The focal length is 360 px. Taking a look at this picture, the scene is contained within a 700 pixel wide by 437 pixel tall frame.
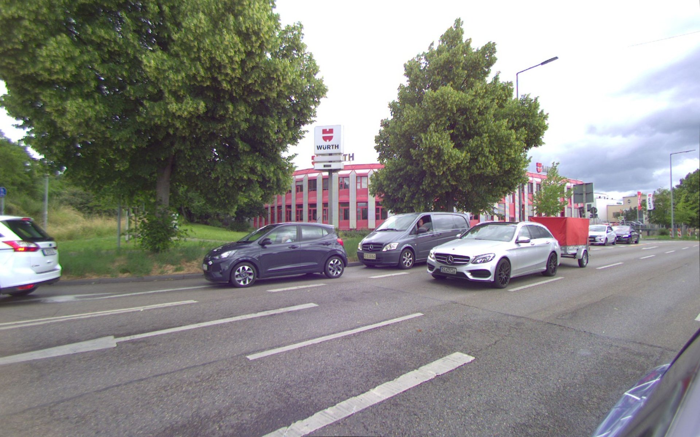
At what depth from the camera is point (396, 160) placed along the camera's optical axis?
62.2 ft

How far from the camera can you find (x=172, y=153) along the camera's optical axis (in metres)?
11.8

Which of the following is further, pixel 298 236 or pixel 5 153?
pixel 5 153

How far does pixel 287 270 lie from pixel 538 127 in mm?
15992

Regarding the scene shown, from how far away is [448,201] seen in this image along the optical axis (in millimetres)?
20771

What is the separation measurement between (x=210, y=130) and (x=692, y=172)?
75.3 meters

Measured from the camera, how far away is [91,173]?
11.3 metres

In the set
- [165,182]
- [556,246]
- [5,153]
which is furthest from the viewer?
[5,153]

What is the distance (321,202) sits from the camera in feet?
138

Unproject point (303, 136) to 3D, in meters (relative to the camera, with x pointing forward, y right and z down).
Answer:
(12.49, -1.44, -2.58)

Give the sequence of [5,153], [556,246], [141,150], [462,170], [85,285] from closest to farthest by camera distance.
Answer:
[85,285] → [556,246] → [141,150] → [462,170] → [5,153]

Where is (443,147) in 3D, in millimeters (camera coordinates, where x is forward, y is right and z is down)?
(15970, 4310, -2848)

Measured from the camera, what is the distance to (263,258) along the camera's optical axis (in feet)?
28.0

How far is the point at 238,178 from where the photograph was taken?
1205 centimetres

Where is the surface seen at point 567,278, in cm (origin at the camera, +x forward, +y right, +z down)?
(936, 576, 159)

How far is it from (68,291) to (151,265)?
7.96ft

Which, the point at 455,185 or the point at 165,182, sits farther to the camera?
the point at 455,185

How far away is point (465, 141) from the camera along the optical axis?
1775cm

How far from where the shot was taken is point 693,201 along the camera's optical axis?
50550 millimetres

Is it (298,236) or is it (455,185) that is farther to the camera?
(455,185)

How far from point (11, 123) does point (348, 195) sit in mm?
31501

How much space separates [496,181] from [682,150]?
4437 centimetres

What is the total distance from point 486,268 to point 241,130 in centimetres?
800
